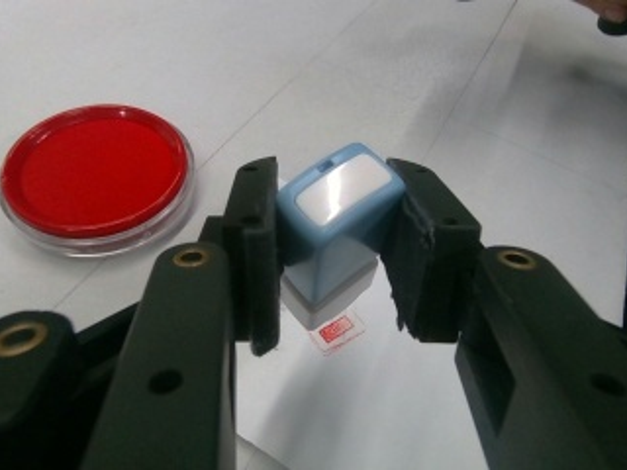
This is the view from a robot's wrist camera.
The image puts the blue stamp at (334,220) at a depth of 3.4 in.
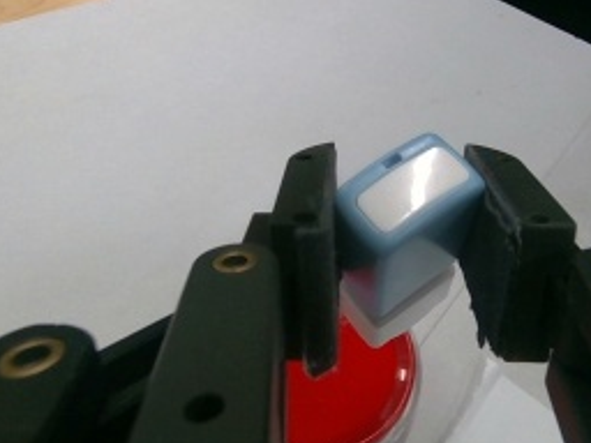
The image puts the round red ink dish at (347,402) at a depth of 6.6 in.
